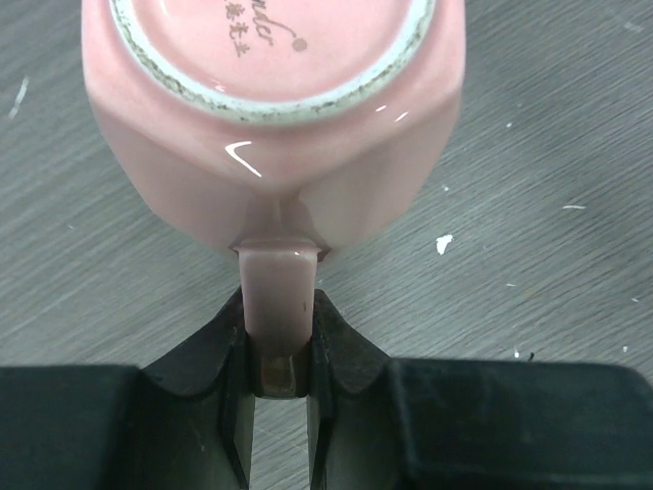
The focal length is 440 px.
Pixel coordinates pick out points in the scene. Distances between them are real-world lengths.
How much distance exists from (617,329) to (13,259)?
30.5cm

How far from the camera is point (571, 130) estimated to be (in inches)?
8.95

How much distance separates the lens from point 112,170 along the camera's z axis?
0.224 meters

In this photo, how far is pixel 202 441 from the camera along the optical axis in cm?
6.3

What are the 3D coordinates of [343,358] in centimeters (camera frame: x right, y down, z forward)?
(0.3, 2.3, 8.9)

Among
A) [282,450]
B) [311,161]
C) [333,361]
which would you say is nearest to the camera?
[311,161]

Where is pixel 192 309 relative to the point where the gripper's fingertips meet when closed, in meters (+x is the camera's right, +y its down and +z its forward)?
(-0.052, 0.014, 0.069)

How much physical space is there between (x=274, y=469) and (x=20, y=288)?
16.2 cm

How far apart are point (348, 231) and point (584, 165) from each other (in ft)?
0.624

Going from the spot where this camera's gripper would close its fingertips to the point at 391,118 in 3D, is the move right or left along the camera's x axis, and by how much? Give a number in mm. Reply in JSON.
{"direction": "right", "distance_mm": 26}

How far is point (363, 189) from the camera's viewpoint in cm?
7.5

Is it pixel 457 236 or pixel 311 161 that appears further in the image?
pixel 457 236

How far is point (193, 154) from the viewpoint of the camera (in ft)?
0.208

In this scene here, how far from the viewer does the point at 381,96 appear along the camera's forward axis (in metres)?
0.065

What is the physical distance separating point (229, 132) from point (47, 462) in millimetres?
46

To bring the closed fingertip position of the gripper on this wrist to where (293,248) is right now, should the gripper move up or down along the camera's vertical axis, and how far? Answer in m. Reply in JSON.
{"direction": "up", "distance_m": 0.018}

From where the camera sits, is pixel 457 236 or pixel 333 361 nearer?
pixel 333 361

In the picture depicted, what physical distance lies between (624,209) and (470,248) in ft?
0.247

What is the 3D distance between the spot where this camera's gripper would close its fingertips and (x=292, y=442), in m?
0.100

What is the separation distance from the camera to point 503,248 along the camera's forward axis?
0.222 m

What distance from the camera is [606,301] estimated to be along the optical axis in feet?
0.721

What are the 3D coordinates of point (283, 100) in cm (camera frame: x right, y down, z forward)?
(-0.6, -2.0, 6.2)

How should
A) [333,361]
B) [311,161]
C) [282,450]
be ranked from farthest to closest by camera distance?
[282,450] → [333,361] → [311,161]

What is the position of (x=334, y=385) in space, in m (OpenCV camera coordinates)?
(0.001, 0.025, 0.077)

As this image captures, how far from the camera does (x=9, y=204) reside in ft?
0.728

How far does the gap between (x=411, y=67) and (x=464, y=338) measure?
0.576 ft

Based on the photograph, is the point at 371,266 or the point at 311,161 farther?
the point at 371,266
